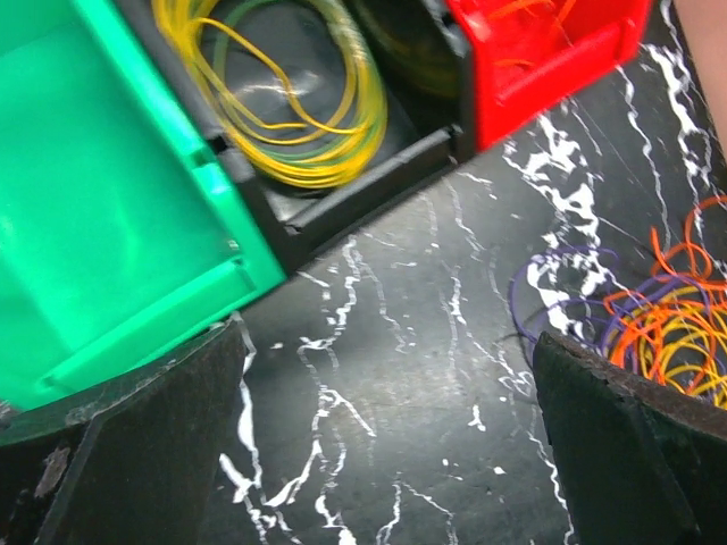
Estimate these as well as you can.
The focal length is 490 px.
Operator: Distance between the spot at (694,273) and the spot at (591,162) please
[inches]
Robot: 4.1 in
Operator: Give the depth of the spot at (19,235) relative to the camera. [inches]
Robot: 9.9 in
Operator: What's the camera depth reading for the spot at (340,64) (inches)?
Robot: 11.1 in
Operator: Along the viewing direction, how far away is the spot at (256,153) (inches)?
Robot: 9.4 in
Operator: depth of the spot at (694,273)
[inches]
Robot: 12.4 in
